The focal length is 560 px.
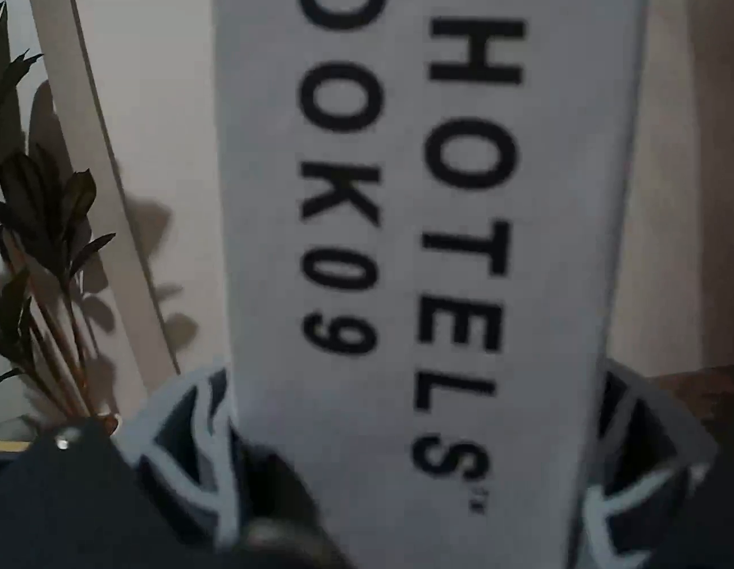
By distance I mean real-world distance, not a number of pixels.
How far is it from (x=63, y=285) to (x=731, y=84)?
2005 mm

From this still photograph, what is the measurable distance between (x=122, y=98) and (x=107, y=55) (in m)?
0.139

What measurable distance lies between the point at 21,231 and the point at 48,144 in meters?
0.254

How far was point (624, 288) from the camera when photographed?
165.2cm

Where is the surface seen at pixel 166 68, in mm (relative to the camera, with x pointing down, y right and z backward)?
(-623, -605, -1581)

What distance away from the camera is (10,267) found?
1.566m

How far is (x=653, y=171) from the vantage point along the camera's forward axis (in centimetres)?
149.4

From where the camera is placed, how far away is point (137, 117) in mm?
1660

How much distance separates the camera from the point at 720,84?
136.3 cm

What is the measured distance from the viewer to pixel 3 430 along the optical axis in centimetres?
193.7

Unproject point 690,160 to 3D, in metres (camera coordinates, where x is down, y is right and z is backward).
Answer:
(-0.334, 0.925, -1.462)

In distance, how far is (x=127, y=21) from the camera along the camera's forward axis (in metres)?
1.542

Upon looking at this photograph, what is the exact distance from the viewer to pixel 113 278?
1705mm

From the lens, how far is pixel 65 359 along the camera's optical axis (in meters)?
1.686

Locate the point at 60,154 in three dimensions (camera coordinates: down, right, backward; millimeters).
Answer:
(-347, -873, -1528)

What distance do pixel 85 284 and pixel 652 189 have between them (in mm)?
1708
